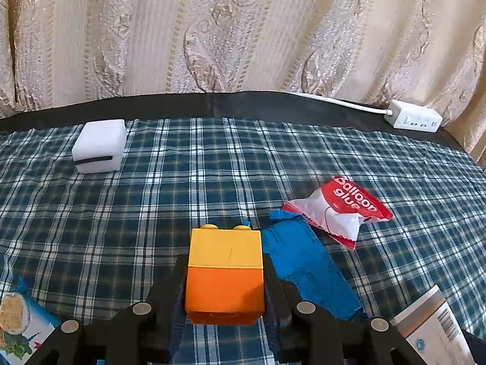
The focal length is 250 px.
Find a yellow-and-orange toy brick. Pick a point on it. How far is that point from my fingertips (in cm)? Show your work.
Where the fingertips would meet: at (225, 261), depth ≈ 13.1 cm
Yellow-and-orange toy brick: at (225, 290), depth ≈ 9.6 cm
Forward = object depth - fingertip depth = 9.6 - 13.1 = -3.5 cm
Right of the fingertips ≈ 0.0 cm
Down from the fingertips ≈ 0.3 cm
Straight-line distance = √(forward² + right² + down²) = √((-3.5)² + 0.0² + 0.3²) = 3.5 cm
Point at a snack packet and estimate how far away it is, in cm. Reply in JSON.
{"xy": [339, 206], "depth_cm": 17.9}
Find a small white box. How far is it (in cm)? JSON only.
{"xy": [98, 148], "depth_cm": 19.8}
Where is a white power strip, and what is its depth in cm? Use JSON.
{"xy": [408, 116], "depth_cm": 34.5}
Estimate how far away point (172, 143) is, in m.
0.249
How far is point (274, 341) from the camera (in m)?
0.073
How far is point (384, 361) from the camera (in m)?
0.048
